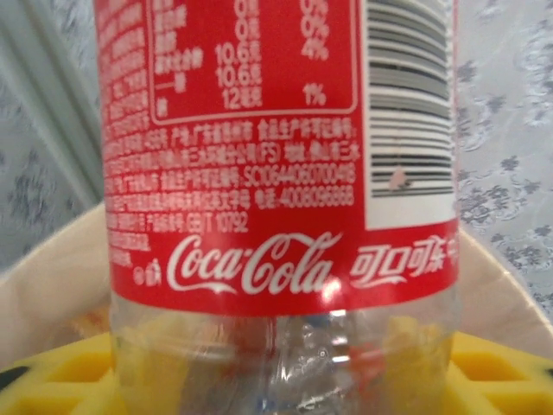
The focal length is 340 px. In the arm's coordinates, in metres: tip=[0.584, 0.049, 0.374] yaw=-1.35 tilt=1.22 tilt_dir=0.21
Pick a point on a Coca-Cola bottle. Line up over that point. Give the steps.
Coca-Cola bottle: pixel (281, 212)
Where the gripper would land: (285, 335)
Error right in the image: about -0.002 m
Error up in the image: about -0.005 m (as if seen from straight overhead; perspective puts the point's pixel above the landing spot)
Image right, in the arm's axes = (cos(yaw), sin(yaw)) = (cos(-1.35), sin(-1.35)) = (0.219, -0.976)
Image up, in the arm's axes = (-sin(yaw), cos(yaw)) = (0.976, 0.219)
Move = error right * image right + error up * image up = -0.002 * (0.219, -0.976) + (-0.005) * (0.976, 0.219) = (-0.005, 0.001) m
Goal = tip + move = (0.584, 0.049) + (-0.005, 0.001) = (0.579, 0.050) m
Length of the move = sqrt((-0.005)^2 + 0.001^2) = 0.005 m
Lined up before moving (within 0.02 m)? 0.005 < 0.02, so yes
